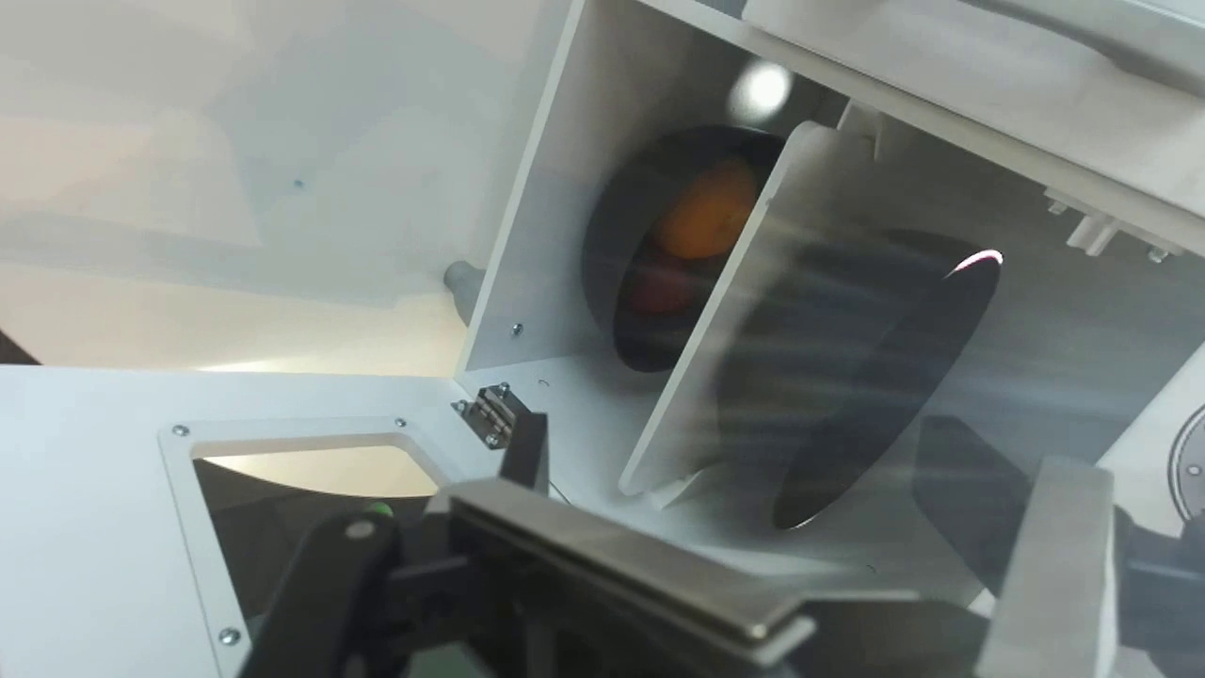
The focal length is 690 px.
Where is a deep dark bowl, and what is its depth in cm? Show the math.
Location: (859, 326)
Endpoints: (756, 463), (935, 234)
Size in pixels = √((935 − 756)² + (463 − 234)²) = 291 px
Real size ≈ 13.7 cm
Distance = focal length × real size ÷ size in pixels = 690 × 13.7 ÷ 291 = 32.5 cm
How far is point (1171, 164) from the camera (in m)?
0.200
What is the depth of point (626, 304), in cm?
45.6
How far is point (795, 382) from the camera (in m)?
0.323
